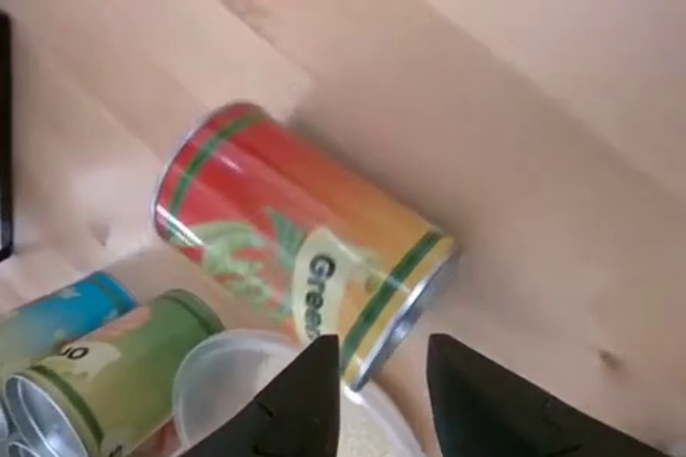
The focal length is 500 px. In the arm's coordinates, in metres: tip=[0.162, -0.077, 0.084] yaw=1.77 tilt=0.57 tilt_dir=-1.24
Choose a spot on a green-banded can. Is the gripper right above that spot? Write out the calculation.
Green-banded can: at (88, 399)
Where the gripper would land: (513, 231)
Error right in the image ≈ -0.162 m
Error up in the image ≈ -0.089 m
Image right, in the arm's axes = (cos(yaw), sin(yaw)) = (cos(1.77), sin(1.77)) = (-0.198, 0.980)
Image up, in the arm's axes = (-sin(yaw), cos(yaw)) = (-0.980, -0.198)
Move = error right × image right + error up × image up = -0.162 × (-0.198, 0.980) + (-0.089) × (-0.980, -0.198) = (0.119, -0.141) m
Goal = tip + move = (0.162, -0.077) + (0.119, -0.141) = (0.281, -0.218) m
Length of the move = √(0.119² + (-0.141)²) = 0.185 m
Lined up (within 0.02 m)? 0.185 ≥ 0.02, so no
